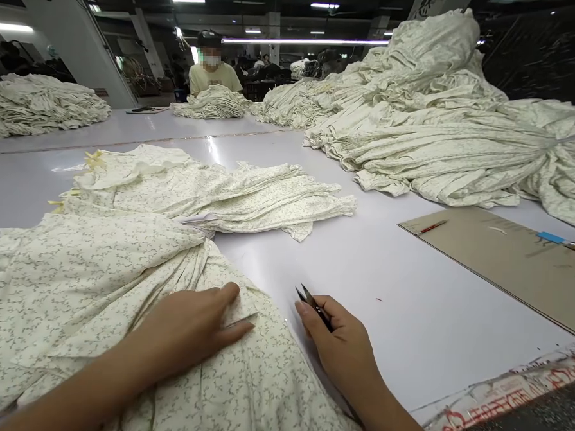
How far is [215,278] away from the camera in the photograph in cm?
27.0

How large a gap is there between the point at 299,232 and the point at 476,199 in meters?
0.454

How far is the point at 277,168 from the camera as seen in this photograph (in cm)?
50.9

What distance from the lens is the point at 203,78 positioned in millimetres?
1544

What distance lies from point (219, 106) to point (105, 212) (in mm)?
1315

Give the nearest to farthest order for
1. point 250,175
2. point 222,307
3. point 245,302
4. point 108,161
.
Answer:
point 222,307 < point 245,302 < point 108,161 < point 250,175

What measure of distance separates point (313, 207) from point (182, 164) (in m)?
0.278

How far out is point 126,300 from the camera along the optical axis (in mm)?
194

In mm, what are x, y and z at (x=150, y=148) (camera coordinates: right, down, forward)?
(-264, -172, 361)

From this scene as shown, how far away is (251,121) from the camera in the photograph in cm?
139.6

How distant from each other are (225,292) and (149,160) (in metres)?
0.324

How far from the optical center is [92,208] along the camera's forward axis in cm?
25.9

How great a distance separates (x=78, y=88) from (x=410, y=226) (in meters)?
1.901

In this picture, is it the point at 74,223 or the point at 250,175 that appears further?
the point at 250,175

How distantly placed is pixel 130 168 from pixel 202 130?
1.297 meters

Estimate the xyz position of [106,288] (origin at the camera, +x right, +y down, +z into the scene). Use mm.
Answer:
(-197, 106, 198)

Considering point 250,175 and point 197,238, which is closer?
point 197,238

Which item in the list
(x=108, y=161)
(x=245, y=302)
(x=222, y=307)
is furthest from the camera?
(x=108, y=161)

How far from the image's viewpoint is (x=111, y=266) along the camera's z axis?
0.656ft

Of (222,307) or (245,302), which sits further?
(245,302)

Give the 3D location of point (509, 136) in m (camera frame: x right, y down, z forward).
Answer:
(0.511, -0.244, 0.523)

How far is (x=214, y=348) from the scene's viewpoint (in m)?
0.190

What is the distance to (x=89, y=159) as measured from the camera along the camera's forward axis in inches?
10.62
